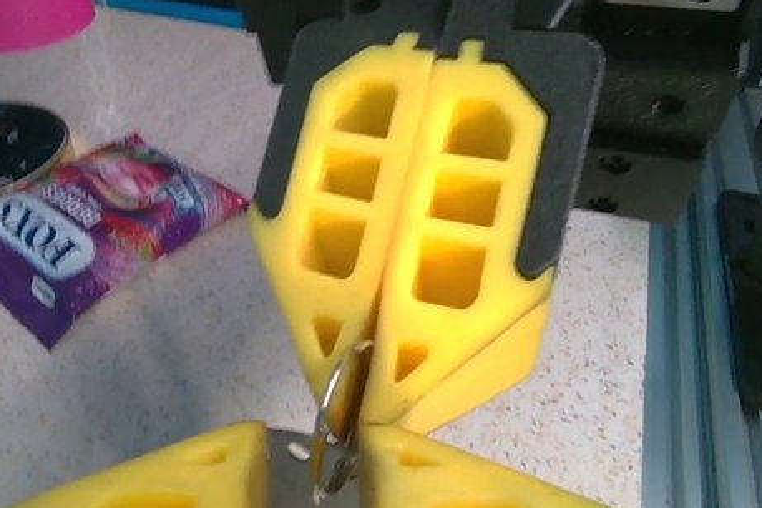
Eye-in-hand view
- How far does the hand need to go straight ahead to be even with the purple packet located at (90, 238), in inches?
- ~10.9in.
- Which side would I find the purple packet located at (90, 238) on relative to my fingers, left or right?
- Left.
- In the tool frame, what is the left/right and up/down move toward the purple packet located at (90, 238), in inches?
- Left 5.4in; down 4.5in.
